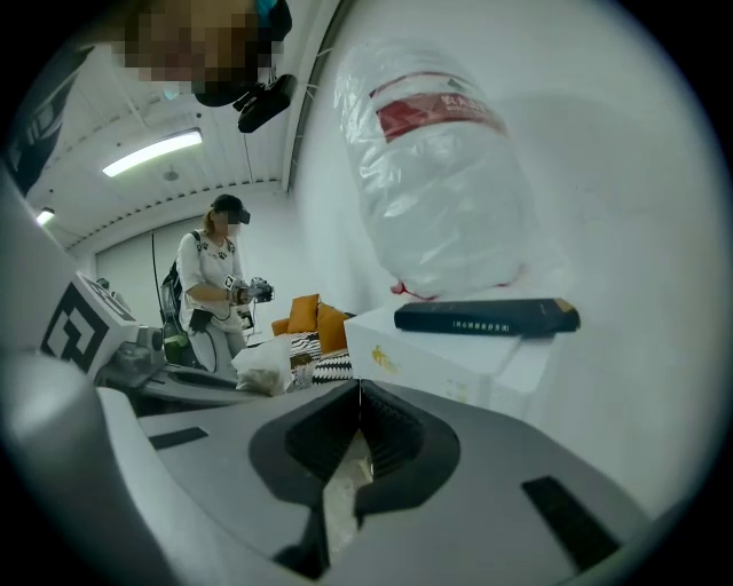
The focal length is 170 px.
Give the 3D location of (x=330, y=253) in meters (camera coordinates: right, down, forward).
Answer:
(-0.275, -0.346, 1.410)

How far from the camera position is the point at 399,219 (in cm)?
18.9

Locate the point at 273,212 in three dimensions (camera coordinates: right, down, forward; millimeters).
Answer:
(-1526, -1401, 2577)

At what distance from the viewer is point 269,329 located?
105.67 inches

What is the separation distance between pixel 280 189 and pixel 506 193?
340.7 centimetres

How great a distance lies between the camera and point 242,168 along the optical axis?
1942 mm

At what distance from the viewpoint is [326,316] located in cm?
118.5

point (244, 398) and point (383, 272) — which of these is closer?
point (244, 398)

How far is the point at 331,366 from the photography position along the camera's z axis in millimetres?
697

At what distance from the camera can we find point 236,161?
1.75m

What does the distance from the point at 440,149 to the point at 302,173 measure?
7.559ft

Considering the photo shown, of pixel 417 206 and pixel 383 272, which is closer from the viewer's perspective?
pixel 417 206

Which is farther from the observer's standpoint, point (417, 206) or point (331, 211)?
point (331, 211)

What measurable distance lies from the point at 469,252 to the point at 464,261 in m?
0.01

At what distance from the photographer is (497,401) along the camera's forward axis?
83 mm

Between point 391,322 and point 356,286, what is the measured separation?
2.856ft

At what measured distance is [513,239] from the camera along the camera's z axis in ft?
0.57
